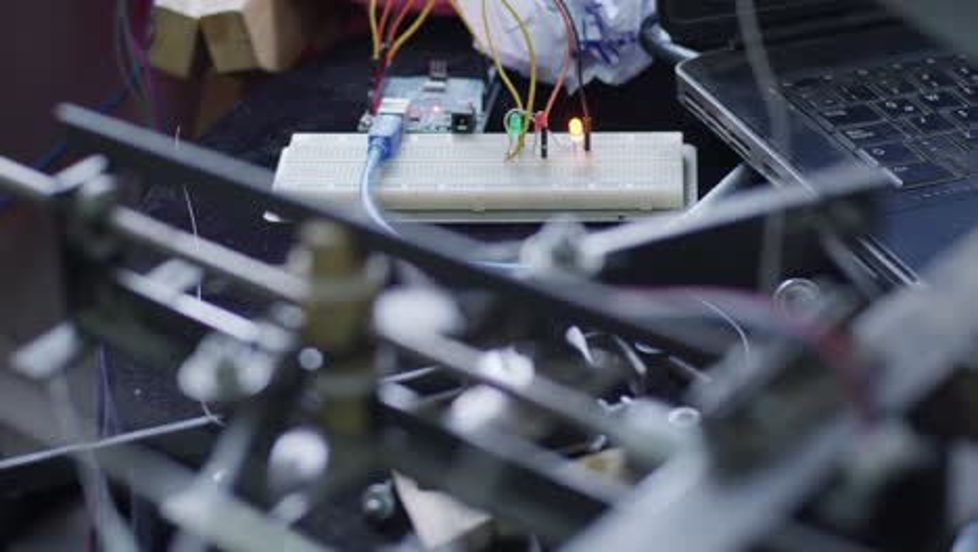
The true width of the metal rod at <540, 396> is 0.8 cm.
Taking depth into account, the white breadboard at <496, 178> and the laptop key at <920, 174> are 16.2 cm apart.
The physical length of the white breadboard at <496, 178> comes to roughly 16.2 cm.
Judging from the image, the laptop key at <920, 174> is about 2.4 cm long.
